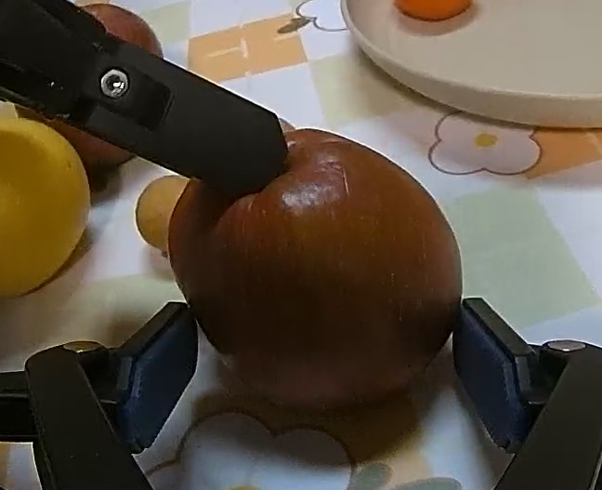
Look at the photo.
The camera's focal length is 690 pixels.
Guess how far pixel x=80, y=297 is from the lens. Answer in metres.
0.218 metres.

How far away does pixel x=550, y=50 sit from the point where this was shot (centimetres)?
25.4 centimetres.

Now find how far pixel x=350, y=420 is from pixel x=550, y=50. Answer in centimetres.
17.1 centimetres.

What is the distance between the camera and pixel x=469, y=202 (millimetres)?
210 millimetres.

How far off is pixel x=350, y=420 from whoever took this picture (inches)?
6.5 inches.

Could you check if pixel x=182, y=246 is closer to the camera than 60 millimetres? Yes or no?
No.

